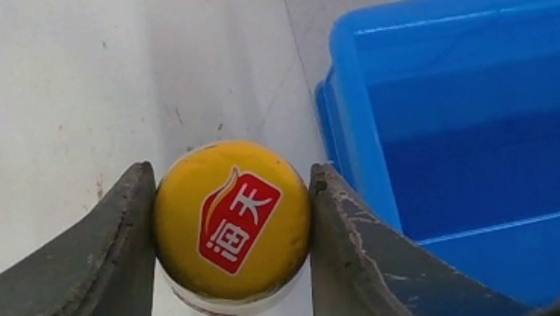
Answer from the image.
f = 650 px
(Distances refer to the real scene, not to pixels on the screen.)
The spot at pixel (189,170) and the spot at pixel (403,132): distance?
I'd say 21.1 centimeters.
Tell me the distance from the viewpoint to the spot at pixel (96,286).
I'd say 8.1 centimeters.
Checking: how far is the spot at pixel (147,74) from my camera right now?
The spot at pixel (147,74) sits about 32.6 centimeters away.
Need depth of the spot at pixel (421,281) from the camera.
Maybe 8.4 centimeters.
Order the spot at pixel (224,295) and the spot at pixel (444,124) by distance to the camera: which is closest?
The spot at pixel (224,295) is nearer the lens.
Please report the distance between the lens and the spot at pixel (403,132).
It's 32.7 centimeters away.
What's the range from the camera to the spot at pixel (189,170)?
About 13.1 centimeters.
